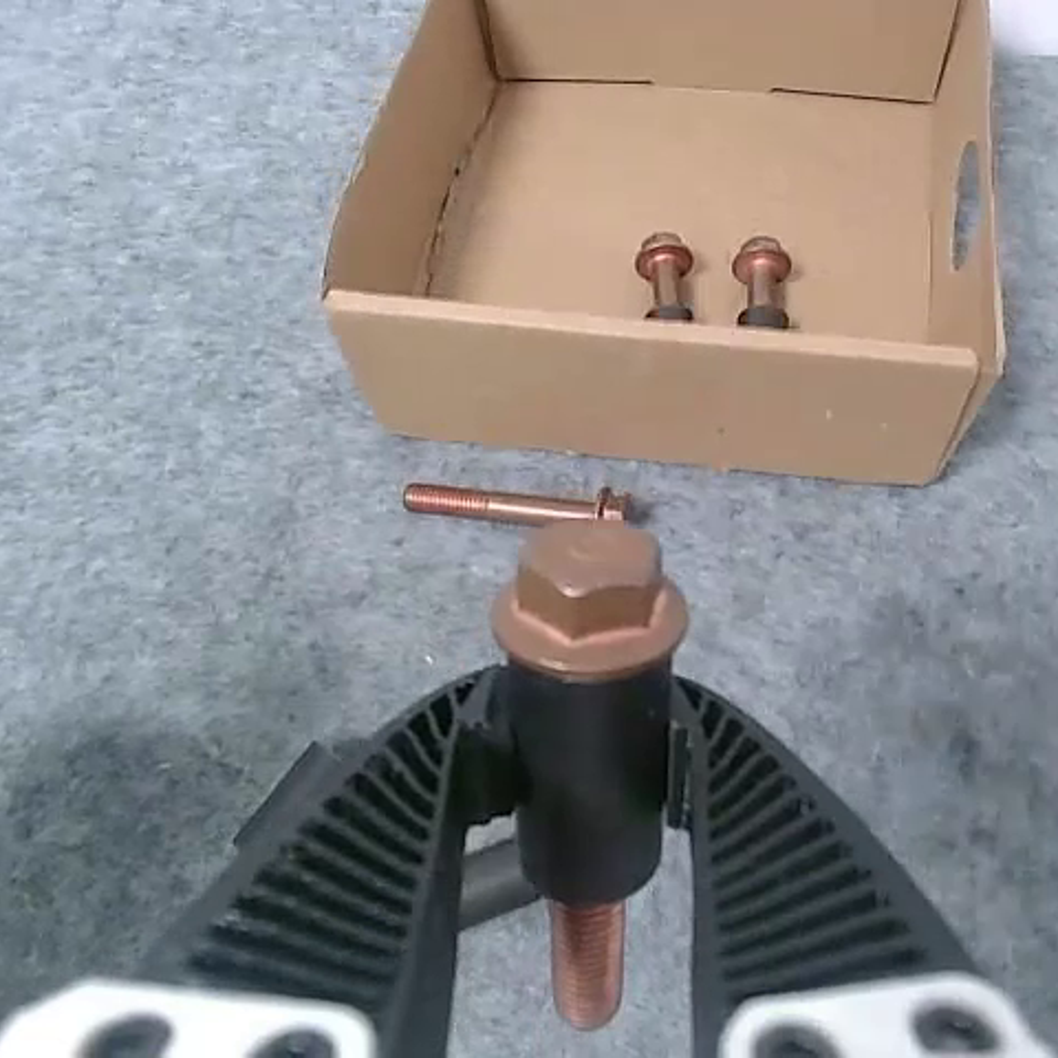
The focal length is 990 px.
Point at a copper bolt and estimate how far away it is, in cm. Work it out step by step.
Pixel: (483, 505)
Edge pixels: (404, 502), (628, 508)
Apparent size = sqrt((628 - 404)^2 + (508 - 502)^2) = 224 px
Physical size ≈ 7.5 cm
Distance from the camera = focal length * physical size / apparent size = 990 * 7.5 / 224 = 33.1 cm
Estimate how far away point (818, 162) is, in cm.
39.6
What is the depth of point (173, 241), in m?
0.390
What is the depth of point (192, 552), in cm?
32.4
